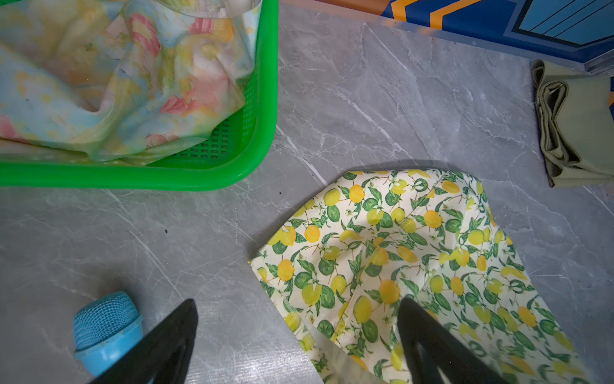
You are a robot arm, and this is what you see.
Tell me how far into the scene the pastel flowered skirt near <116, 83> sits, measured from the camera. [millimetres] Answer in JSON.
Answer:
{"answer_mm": 188}
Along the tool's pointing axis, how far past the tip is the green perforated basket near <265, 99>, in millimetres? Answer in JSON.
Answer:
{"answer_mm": 147}
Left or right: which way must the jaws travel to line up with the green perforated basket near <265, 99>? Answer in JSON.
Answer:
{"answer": "left"}
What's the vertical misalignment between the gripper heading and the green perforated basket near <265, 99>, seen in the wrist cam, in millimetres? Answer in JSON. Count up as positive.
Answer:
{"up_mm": 67}
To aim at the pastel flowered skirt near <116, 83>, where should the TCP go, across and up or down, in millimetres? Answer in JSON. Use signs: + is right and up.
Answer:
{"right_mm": -161, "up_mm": 80}
